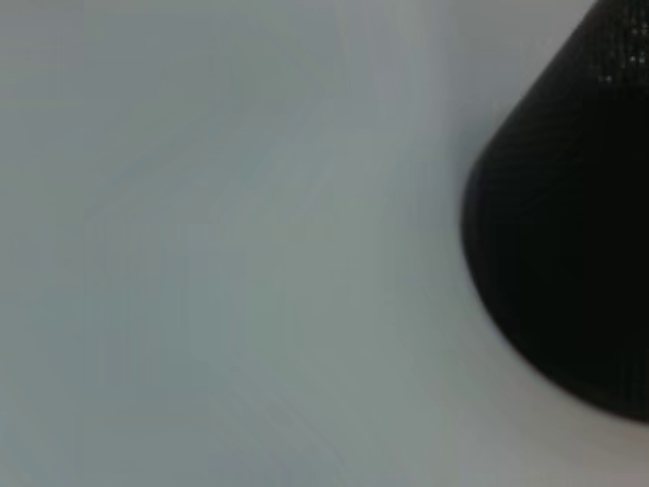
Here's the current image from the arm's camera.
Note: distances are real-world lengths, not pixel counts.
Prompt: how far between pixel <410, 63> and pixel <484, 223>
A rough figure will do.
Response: 0.05m.

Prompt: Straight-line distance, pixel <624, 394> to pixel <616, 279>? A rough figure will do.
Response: 0.03m.

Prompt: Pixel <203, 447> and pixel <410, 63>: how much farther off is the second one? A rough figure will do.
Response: 0.06m.

